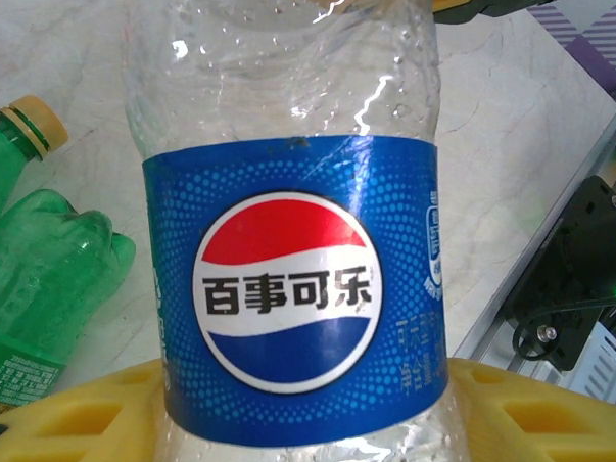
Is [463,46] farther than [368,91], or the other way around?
[463,46]

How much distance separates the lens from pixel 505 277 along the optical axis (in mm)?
328

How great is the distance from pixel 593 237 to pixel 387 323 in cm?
33.5

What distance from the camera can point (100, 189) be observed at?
0.247m

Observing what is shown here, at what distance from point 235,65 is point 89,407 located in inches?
2.52

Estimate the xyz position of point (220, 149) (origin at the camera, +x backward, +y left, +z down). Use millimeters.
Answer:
(-56, 12, -11)

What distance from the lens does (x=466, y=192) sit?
34.4 cm

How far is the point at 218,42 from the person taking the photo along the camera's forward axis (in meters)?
0.068

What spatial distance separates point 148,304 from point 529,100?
0.413 meters

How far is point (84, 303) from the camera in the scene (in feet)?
0.618

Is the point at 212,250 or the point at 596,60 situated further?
the point at 596,60

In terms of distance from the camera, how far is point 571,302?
0.327 meters

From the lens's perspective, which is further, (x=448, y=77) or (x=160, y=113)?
(x=448, y=77)

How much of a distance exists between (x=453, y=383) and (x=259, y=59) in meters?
0.071

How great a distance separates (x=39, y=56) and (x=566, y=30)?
0.602 meters

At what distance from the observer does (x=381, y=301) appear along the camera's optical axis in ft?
0.190

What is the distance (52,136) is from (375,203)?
219mm

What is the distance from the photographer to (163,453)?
0.218 ft

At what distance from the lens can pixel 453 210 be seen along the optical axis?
0.333 metres

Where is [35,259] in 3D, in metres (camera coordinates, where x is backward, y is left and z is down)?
(-0.177, 0.122, 0.013)

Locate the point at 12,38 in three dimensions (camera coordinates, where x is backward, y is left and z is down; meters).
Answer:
(-0.260, 0.194, -0.126)

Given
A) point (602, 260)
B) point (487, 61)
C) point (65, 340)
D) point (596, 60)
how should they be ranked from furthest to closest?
point (596, 60)
point (487, 61)
point (602, 260)
point (65, 340)

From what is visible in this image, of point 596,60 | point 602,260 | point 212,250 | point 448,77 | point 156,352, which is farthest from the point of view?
point 596,60
